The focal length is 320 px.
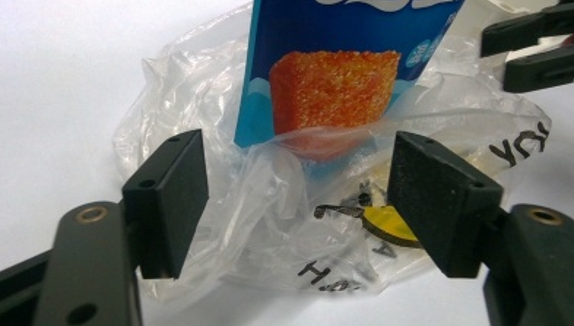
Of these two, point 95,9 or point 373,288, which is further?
point 95,9

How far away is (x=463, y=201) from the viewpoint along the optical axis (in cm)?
7.7

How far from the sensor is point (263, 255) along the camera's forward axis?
194 millimetres

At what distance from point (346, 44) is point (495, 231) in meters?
0.107

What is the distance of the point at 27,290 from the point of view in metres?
0.061

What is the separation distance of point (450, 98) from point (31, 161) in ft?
0.932

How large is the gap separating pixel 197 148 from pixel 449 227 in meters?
0.076

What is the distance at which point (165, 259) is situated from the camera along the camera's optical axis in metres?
0.078

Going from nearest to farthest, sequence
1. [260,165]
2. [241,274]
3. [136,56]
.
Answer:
[260,165] < [241,274] < [136,56]

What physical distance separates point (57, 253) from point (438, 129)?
191 mm

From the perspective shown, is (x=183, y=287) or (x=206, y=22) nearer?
(x=183, y=287)

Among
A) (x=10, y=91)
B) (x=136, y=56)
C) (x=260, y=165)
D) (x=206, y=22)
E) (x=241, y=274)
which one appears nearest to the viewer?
(x=260, y=165)

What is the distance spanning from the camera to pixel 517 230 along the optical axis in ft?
0.219

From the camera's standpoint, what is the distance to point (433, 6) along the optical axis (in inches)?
6.20

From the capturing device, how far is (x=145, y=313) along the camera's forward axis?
0.527ft

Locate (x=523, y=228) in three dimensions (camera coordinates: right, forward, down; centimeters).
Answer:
(4.9, 6.6, 1.4)

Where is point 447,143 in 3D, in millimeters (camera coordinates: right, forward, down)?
(97, 194, -12)

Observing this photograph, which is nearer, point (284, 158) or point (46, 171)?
point (284, 158)

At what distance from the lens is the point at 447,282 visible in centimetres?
21.3

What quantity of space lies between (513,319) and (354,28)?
4.92 inches

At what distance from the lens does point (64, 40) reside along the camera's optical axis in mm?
270

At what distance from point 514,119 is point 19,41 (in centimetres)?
38.6

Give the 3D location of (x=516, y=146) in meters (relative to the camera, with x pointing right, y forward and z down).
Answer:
(0.151, 0.212, -0.011)
